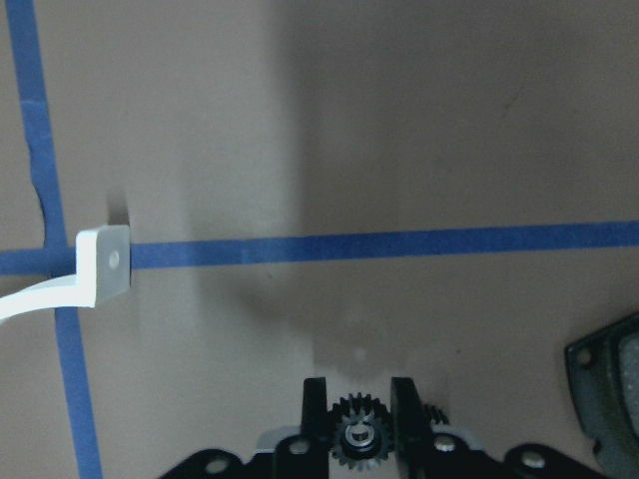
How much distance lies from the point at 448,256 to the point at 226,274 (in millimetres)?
86

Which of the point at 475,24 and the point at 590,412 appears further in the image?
the point at 590,412

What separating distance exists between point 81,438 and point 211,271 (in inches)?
3.61

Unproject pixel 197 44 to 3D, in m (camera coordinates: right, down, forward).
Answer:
(-0.044, -0.069, 0.162)

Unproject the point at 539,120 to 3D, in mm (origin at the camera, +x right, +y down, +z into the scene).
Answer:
(79, -44, 168)

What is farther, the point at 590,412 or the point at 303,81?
the point at 590,412

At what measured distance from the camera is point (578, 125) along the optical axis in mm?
169

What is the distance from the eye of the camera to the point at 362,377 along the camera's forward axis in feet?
0.614

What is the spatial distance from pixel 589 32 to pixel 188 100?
0.144 meters

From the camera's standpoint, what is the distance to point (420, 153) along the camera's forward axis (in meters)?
0.170

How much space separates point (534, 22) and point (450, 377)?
136mm

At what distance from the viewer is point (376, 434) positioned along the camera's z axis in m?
0.151

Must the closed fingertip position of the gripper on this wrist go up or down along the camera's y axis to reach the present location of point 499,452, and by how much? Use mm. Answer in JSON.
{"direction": "down", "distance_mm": 31}

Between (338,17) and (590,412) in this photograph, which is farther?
(590,412)

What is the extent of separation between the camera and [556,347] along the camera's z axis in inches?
7.29

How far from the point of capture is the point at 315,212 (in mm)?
174

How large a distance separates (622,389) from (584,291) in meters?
0.041

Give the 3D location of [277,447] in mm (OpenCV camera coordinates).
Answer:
(-11, 51, 114)

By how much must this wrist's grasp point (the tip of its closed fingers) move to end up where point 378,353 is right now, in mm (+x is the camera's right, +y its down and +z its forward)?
(10, -13, 25)

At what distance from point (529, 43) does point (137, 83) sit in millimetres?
140

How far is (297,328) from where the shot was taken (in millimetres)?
183

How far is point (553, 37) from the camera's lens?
0.534ft

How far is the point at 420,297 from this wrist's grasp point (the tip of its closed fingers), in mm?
48

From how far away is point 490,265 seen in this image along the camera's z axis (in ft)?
0.586

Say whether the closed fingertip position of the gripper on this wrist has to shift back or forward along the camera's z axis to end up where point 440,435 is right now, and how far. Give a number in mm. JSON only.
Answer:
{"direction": "back", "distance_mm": 45}
